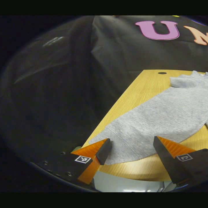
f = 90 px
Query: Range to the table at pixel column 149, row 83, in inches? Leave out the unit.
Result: 12.4
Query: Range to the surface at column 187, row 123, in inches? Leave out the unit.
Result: 4.4
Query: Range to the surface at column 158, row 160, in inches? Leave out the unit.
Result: 3.6
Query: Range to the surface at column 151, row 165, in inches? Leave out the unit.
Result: 3.5
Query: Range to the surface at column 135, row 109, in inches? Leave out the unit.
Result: 7.5
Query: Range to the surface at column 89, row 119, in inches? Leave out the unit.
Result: 25.2
